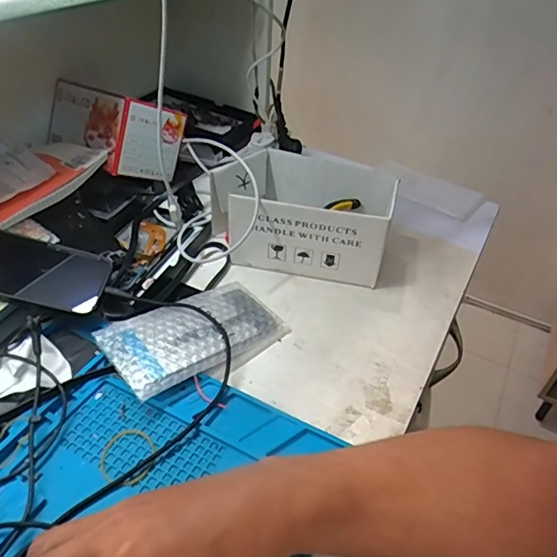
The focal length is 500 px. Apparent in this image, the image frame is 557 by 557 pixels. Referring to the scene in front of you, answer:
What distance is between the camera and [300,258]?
0.575 meters

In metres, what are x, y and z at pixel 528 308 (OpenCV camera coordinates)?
(0.804, 0.097, 1.603)

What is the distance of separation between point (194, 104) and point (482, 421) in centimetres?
115.0

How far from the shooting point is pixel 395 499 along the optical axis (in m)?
0.322

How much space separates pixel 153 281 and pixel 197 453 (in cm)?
21.3

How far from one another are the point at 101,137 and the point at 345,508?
1.741 feet

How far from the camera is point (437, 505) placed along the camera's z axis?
0.325m

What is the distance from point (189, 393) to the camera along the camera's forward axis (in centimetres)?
44.4

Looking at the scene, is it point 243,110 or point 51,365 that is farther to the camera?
point 243,110

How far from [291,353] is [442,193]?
404mm

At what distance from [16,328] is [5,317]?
0.017 metres

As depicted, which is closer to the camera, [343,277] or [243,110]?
[343,277]

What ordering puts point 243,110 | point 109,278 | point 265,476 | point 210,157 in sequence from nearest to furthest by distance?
point 265,476 → point 109,278 → point 210,157 → point 243,110

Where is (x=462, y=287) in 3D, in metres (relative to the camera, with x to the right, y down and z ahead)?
(0.215, 0.010, 0.581)

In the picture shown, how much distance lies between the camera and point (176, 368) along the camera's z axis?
0.441m

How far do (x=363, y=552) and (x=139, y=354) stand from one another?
0.245 m

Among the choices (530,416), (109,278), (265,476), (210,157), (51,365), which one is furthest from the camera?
(530,416)

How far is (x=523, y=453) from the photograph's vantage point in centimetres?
36.0

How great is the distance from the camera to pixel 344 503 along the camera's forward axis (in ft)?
1.005

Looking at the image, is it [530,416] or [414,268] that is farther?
[530,416]

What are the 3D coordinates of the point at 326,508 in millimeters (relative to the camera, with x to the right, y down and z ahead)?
(29, 139, 301)

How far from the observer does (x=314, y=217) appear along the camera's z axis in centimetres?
53.2

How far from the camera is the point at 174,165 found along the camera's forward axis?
683 mm
